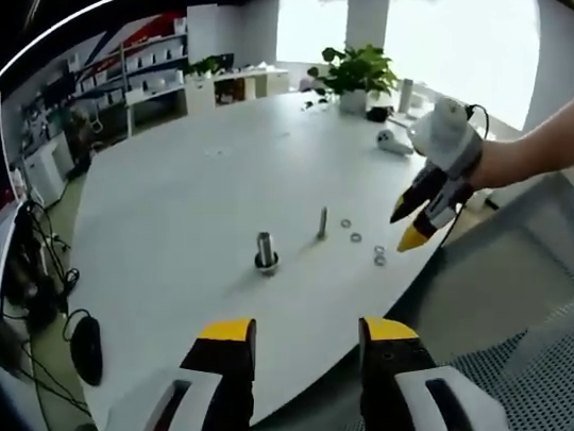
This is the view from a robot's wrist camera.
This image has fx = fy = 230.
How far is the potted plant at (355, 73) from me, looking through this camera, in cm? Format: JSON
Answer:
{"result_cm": 82.2}
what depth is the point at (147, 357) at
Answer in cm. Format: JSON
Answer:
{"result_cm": 21.6}
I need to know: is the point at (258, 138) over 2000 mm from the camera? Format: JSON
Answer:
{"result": false}
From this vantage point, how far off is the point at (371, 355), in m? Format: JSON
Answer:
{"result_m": 0.072}
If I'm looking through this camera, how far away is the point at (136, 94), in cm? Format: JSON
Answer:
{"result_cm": 211.3}
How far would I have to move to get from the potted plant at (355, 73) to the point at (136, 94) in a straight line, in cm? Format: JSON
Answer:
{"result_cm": 276.0}
